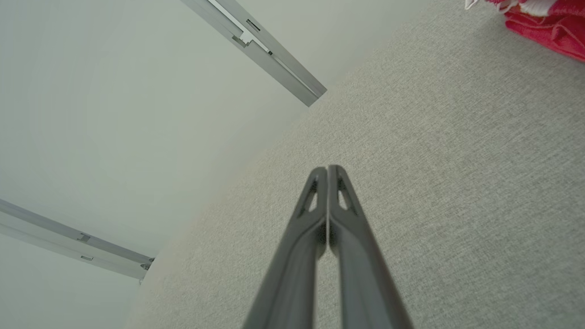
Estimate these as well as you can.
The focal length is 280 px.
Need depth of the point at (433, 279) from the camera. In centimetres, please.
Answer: 16.5 cm
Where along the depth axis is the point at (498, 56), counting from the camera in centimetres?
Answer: 20.5 cm
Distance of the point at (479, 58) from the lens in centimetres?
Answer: 21.9 cm
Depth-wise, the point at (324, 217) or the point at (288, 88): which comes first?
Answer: the point at (324, 217)
